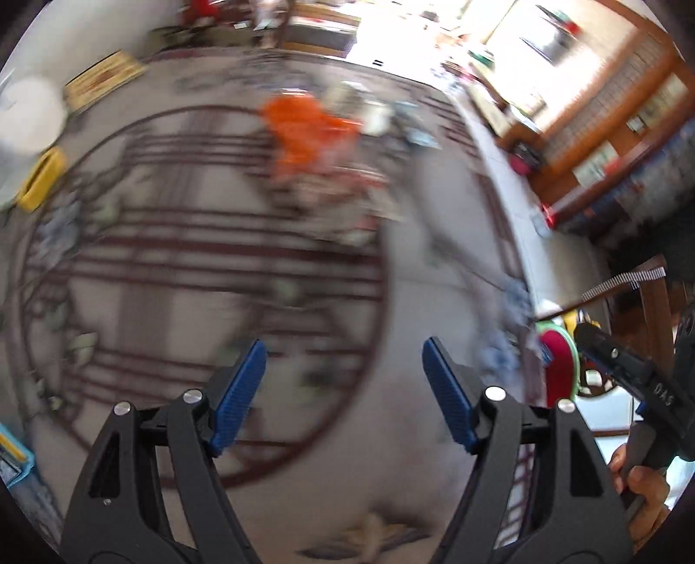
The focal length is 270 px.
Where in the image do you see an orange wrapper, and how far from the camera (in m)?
(304, 130), 0.250 m

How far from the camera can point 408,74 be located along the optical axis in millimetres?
2157

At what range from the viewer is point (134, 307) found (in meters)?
0.175

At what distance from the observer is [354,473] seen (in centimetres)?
17.8

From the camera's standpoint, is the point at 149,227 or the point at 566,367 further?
the point at 566,367

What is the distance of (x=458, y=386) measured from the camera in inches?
2.99

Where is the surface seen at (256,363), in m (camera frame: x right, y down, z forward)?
(-0.037, 0.038, 0.103)

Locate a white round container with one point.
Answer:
(31, 117)

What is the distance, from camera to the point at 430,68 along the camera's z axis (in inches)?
96.43

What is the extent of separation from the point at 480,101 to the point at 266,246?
3.063 meters

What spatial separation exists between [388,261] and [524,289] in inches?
8.56

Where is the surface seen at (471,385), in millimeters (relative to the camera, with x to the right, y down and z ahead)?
(42, 37, 76)

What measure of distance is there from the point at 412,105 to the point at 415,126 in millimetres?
58

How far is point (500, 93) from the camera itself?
1924mm

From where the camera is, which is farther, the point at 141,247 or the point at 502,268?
the point at 502,268

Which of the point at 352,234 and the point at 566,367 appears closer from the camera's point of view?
the point at 352,234

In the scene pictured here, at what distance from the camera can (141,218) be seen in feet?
0.664

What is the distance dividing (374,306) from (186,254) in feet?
0.579

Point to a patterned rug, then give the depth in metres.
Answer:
(196, 269), 0.205 metres

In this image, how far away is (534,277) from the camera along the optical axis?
1505 mm
